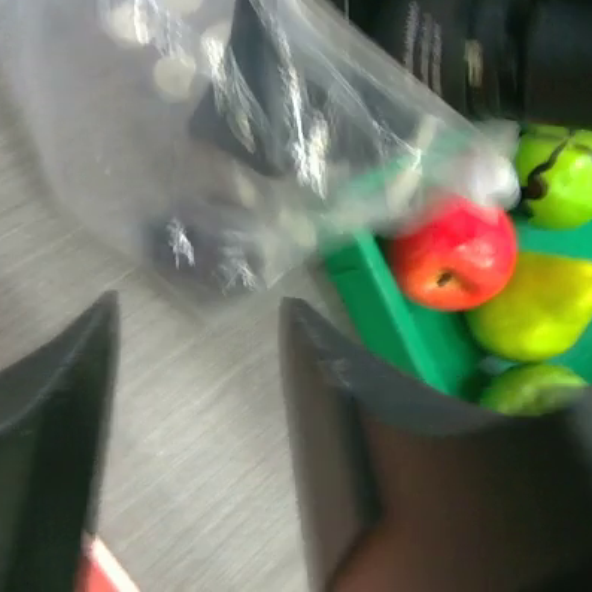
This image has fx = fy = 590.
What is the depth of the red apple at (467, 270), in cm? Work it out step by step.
Actual span ≈ 6.1 cm
Endpoints: (430, 219), (488, 298)
Span in the image = √((488 − 430)² + (298 − 219)²) = 98 px
Depth = focal length × actual span ÷ span in the image = 590 × 6.1 ÷ 98 = 36.7 cm
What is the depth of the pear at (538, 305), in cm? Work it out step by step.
Actual span ≈ 8.2 cm
Endpoints: (489, 350), (589, 261)
Span in the image = √((589 − 489)² + (350 − 261)²) = 134 px
Depth = focal length × actual span ÷ span in the image = 590 × 8.2 ÷ 134 = 36.1 cm
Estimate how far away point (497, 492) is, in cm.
4.7
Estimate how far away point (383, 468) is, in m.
0.065
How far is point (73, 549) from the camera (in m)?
0.094
